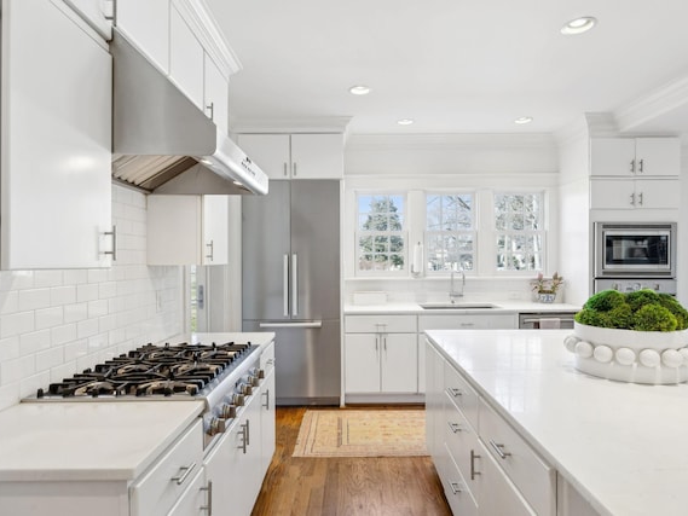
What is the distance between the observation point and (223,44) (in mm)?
2631

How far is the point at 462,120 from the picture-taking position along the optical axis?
13.9 feet

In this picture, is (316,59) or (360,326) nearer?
(316,59)

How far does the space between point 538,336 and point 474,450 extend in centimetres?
108

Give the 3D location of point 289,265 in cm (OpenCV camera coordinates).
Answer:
(-48, 6, 411)

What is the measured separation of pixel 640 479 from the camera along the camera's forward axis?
0.92 metres

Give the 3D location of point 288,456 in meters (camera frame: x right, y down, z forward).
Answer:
(-0.37, 1.33, 3.14)

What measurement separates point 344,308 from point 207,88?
7.62ft

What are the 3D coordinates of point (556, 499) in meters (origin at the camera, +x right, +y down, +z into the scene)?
(0.49, 0.56, 1.07)

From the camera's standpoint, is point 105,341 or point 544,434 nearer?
point 544,434

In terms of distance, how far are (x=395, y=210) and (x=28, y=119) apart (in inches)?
158

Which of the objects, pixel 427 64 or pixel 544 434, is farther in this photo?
pixel 427 64

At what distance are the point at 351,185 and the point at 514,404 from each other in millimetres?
3625

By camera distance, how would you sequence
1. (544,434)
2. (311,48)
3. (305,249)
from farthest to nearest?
(305,249) → (311,48) → (544,434)

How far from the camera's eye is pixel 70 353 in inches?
72.1

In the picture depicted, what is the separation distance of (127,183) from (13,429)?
132cm

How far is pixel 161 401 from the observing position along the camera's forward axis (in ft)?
4.98

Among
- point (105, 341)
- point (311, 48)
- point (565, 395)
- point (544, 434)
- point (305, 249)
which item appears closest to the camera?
point (544, 434)

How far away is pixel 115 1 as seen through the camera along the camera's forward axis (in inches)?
60.5

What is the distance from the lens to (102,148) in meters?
1.49

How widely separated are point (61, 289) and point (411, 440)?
254 centimetres

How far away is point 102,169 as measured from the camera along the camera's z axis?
4.87ft

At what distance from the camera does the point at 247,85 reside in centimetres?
339
